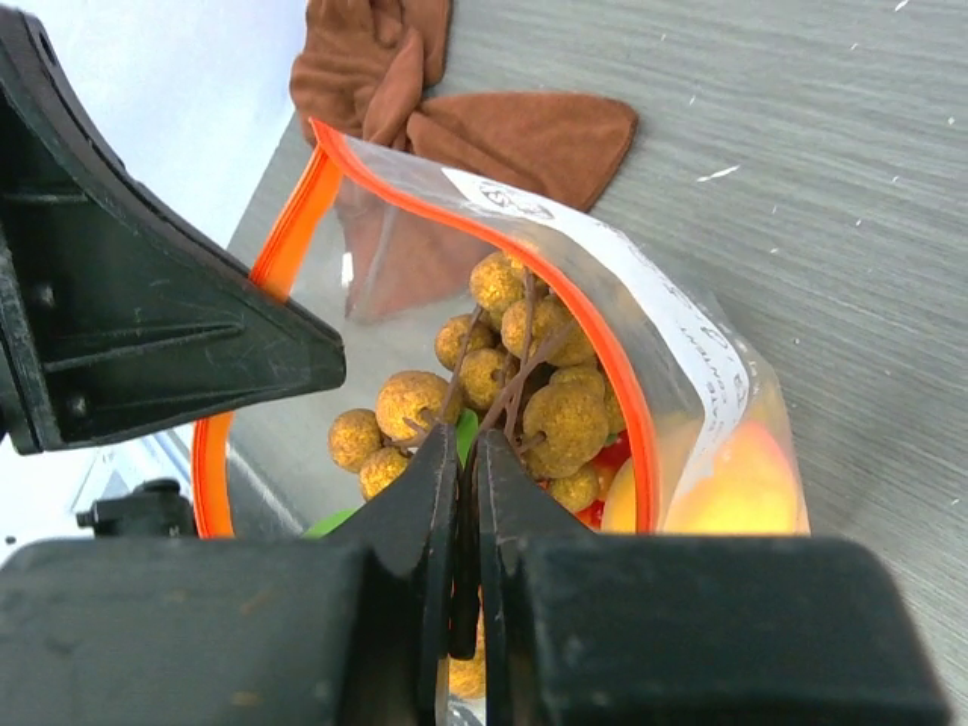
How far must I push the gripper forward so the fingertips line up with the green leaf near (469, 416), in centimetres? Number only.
2.4
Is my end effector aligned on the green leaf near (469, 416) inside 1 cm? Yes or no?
No
